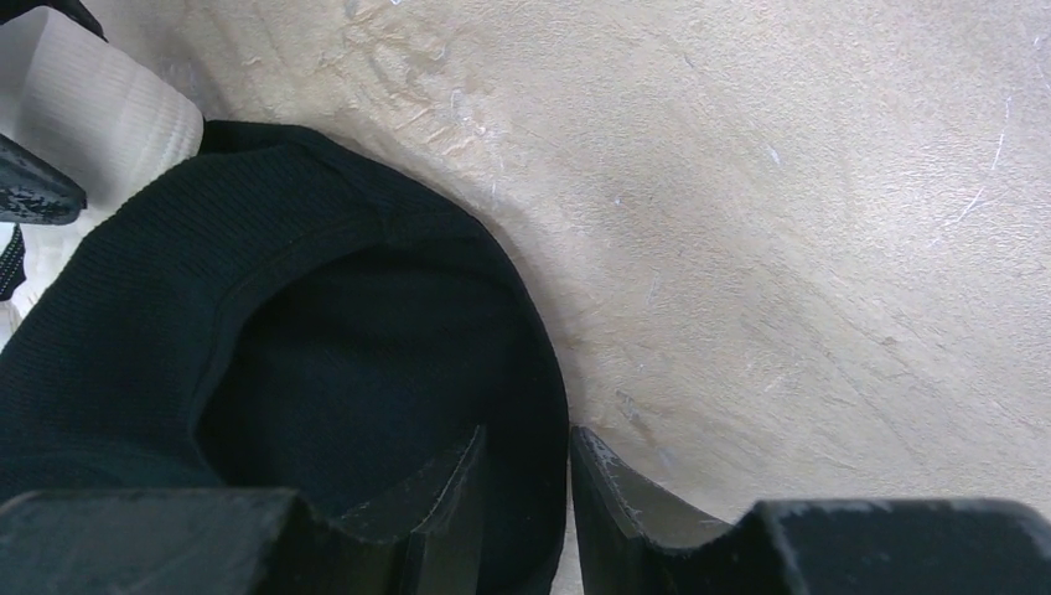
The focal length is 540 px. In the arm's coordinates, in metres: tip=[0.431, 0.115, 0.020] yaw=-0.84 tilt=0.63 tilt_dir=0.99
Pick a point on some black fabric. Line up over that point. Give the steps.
Black fabric: pixel (279, 334)
Spot straight below the gripper: (531, 427)
Offset right in the image ≈ -0.075 m
Offset up in the image ≈ 0.026 m
Image right, in the arm's axes = (cos(yaw), sin(yaw)) = (cos(-0.84), sin(-0.84)) = (0.667, -0.745)
Image up, in the arm's axes = (-sin(yaw), cos(yaw)) = (0.745, 0.667)
Move = offset right × image right + offset up × image up = -0.075 × (0.667, -0.745) + 0.026 × (0.745, 0.667) = (-0.031, 0.073) m
Goal = tip + move = (0.431, 0.115) + (-0.031, 0.073) = (0.400, 0.188) m
Distance to move = √((-0.031)² + 0.073²) = 0.079 m
Lined up before moving (within 0.02 m)? 0.079 ≥ 0.02, so no
